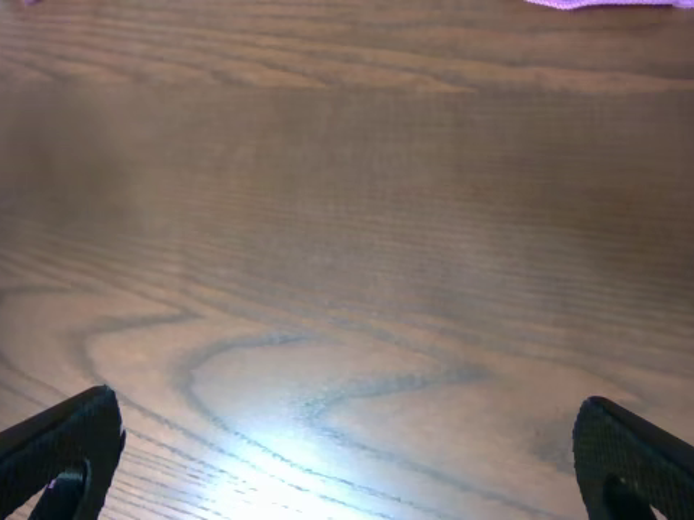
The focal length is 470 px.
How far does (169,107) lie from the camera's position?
377 millimetres

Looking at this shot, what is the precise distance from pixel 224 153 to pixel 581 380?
28.2cm

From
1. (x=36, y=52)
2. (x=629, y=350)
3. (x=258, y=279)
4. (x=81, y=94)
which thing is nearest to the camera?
(x=629, y=350)

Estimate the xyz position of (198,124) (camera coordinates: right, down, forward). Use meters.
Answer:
(-0.116, -0.106, 0.365)

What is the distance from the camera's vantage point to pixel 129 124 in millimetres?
383

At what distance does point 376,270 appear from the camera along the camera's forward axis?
0.988 ft

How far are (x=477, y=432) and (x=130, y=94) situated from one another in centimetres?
37.1

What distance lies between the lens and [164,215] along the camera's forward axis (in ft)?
1.161

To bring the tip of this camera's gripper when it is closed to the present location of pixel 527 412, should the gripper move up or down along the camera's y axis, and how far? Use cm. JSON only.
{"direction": "down", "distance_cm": 5.0}

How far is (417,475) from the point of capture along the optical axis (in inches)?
10.55

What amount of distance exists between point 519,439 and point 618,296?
97 mm

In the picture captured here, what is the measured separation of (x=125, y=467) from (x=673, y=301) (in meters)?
0.355

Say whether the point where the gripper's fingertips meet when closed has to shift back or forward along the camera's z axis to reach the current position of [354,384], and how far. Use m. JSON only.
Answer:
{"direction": "forward", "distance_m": 0.194}

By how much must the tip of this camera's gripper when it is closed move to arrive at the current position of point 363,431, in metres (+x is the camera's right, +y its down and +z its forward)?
(0.011, 0.068, 0.186)

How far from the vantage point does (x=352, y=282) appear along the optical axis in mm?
304

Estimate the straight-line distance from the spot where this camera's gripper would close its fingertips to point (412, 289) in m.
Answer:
0.203

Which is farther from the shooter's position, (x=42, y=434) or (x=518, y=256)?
(x=518, y=256)

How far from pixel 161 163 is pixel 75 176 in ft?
0.270

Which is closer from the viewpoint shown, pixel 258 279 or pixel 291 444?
pixel 291 444

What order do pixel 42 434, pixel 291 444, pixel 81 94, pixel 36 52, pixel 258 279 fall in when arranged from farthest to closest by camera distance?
pixel 36 52 > pixel 81 94 > pixel 258 279 > pixel 291 444 > pixel 42 434

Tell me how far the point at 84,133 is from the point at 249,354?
0.247 metres

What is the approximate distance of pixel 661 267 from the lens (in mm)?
260

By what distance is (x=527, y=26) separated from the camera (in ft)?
1.025

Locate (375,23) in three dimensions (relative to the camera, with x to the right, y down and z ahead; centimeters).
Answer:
(2.1, -17.4, 34.4)

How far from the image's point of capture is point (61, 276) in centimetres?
36.6

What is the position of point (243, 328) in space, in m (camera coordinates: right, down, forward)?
(-0.070, 0.046, 0.316)

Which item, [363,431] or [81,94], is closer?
[363,431]
